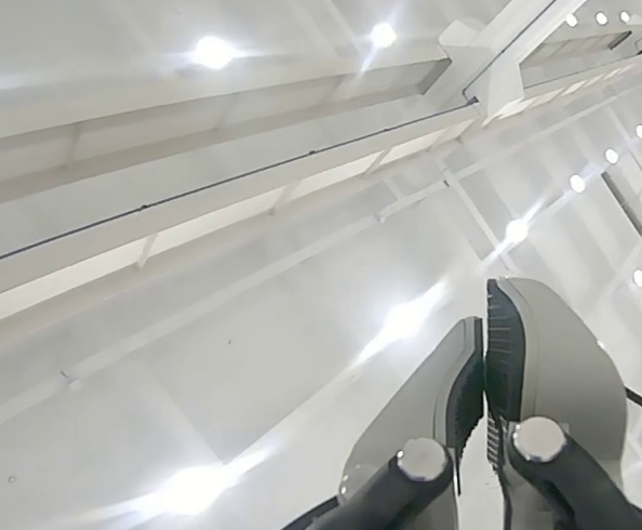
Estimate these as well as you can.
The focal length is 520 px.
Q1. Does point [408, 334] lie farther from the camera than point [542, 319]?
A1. yes

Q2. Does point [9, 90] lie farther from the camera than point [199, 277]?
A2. no

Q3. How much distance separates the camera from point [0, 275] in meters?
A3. ~4.33 m

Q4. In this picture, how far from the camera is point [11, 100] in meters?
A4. ~4.01 m

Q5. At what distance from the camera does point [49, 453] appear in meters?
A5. ~4.38 m

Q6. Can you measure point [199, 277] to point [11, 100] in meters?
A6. ~1.72 m

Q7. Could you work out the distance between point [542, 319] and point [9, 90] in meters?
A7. ~4.56 m

